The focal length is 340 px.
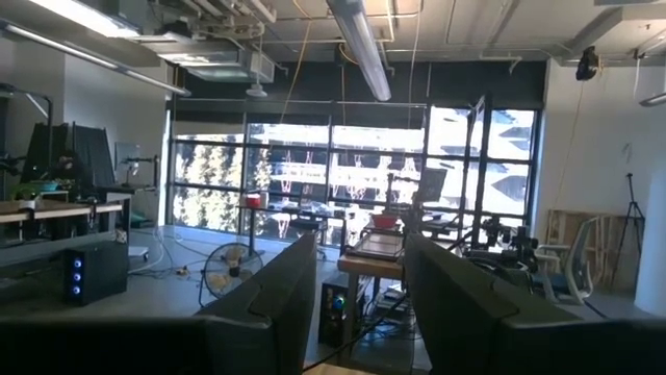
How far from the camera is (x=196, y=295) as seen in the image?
10.449 feet

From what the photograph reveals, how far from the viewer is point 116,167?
3615mm

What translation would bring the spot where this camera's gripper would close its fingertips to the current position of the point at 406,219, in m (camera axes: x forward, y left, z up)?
(2.622, -0.567, -0.212)

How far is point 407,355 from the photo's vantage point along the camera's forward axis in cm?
223.1

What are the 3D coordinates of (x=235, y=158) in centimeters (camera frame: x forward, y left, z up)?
(497.2, 146.6, 46.9)

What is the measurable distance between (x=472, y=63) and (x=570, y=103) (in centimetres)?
124.9

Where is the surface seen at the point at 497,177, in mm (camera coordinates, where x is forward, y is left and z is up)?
(4425, -2147, 172)

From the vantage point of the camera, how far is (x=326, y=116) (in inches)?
184.69

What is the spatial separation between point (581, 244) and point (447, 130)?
2.192 metres

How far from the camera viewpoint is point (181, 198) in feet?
16.957

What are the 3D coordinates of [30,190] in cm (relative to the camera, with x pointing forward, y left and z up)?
(267.3, 244.1, 0.5)

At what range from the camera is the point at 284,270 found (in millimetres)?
77

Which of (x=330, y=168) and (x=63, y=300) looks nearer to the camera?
(x=63, y=300)

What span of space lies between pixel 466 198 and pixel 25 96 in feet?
15.638

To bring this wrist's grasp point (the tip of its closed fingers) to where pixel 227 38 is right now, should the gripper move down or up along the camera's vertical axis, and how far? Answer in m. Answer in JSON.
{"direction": "up", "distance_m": 1.702}

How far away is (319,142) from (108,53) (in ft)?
9.129

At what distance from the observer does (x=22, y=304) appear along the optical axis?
267.6 cm

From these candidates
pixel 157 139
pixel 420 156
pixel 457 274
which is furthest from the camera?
pixel 157 139

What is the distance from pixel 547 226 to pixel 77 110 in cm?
593.2

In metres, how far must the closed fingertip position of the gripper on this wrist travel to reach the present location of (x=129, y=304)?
3.404

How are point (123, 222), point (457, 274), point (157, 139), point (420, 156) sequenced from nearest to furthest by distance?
point (457, 274) < point (123, 222) < point (420, 156) < point (157, 139)

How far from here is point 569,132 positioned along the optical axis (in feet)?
12.926

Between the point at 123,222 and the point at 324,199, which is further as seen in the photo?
the point at 324,199

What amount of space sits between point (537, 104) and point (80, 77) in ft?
18.723

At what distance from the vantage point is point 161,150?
5128 mm

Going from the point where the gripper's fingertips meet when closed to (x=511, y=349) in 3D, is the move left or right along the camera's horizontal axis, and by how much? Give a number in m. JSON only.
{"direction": "right", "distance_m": 0.018}
